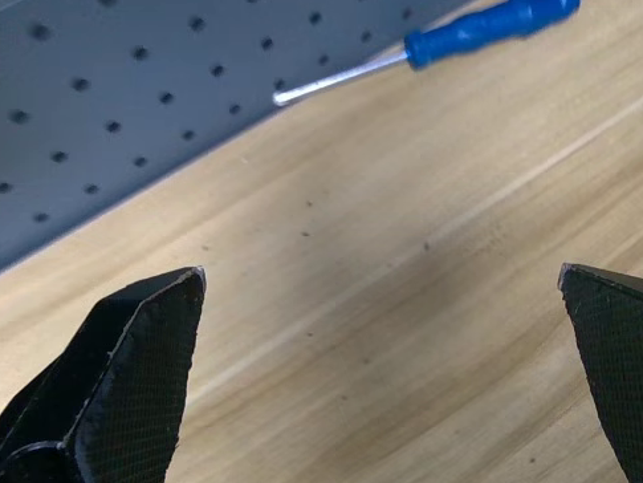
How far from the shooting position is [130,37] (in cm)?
18.8

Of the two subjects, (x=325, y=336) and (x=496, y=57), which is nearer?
(x=325, y=336)

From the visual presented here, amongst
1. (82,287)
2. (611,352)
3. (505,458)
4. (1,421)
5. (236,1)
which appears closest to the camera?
(1,421)

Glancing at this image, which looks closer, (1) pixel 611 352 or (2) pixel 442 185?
(1) pixel 611 352

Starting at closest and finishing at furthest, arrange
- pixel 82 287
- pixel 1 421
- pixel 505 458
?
pixel 1 421 → pixel 505 458 → pixel 82 287

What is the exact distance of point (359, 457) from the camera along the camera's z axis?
18.3 centimetres

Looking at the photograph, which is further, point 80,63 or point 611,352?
point 80,63

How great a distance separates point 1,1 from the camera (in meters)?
0.159

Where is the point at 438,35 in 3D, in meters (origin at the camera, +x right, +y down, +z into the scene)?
(0.055, -0.097, 0.244)

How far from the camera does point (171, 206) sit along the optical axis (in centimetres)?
23.9

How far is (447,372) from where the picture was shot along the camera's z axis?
191mm

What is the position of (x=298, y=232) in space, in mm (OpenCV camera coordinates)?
(-9, -4, 224)

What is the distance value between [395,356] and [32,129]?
0.159 metres

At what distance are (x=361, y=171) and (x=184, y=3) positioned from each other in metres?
0.097

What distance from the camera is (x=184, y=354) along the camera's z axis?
0.310 feet

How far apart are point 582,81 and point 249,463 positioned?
0.220 metres

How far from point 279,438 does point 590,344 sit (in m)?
0.127

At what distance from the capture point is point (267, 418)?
0.193 metres

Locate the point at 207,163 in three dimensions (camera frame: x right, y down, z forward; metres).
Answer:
(-0.053, -0.036, 0.246)

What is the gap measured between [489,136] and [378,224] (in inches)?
2.63

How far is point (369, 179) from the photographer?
0.758 feet

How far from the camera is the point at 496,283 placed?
0.666 feet

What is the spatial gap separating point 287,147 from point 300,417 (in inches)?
4.74
